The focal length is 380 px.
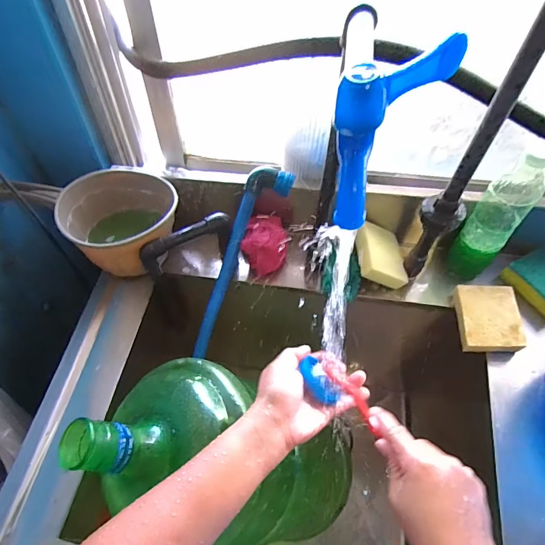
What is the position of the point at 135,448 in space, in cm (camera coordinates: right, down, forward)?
(-15.6, 20.0, 38.8)

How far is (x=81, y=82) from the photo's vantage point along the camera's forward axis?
0.608 meters

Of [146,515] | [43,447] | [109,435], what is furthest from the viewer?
[43,447]

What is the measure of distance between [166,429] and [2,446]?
32.3 centimetres

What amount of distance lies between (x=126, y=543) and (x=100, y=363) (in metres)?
0.351

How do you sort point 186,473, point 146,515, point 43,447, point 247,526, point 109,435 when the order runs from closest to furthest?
point 146,515 < point 186,473 < point 109,435 < point 247,526 < point 43,447

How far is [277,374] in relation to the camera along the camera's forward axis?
1.191ft

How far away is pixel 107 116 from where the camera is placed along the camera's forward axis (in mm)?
661

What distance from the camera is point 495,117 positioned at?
1.422 ft

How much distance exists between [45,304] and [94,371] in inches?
10.97

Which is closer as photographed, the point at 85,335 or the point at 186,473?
the point at 186,473

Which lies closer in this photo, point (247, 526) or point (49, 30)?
point (247, 526)

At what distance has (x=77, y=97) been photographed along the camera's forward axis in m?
0.612

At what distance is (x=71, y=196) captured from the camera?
617 mm

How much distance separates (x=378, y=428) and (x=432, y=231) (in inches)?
11.59

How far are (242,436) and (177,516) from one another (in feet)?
0.278

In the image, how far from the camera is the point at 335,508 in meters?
0.582

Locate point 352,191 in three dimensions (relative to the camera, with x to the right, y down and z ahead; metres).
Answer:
(0.049, -0.047, 0.263)

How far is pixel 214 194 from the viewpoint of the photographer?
670 mm

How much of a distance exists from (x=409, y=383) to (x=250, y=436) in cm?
62.1

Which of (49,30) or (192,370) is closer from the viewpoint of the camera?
(192,370)

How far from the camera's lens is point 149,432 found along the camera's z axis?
0.401 meters

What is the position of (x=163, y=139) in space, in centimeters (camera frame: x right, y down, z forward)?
(-21.5, -24.1, 76.8)
